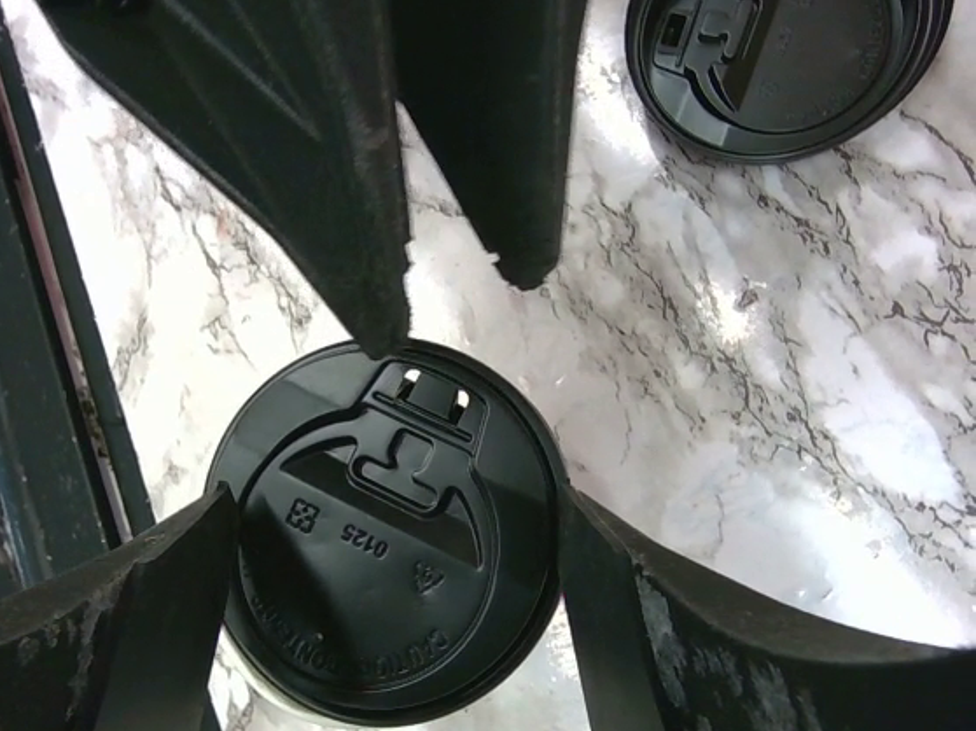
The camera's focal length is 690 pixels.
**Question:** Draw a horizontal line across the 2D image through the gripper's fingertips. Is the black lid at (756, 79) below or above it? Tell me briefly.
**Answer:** In the 2D image, the black lid at (756, 79) is above the gripper's fingertips.

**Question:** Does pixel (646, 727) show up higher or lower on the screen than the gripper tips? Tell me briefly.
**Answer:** Pixel (646, 727) is lower in the image.

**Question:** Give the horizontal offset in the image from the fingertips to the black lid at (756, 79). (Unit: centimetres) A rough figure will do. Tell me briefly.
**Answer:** Estimate: 12 centimetres to the right.

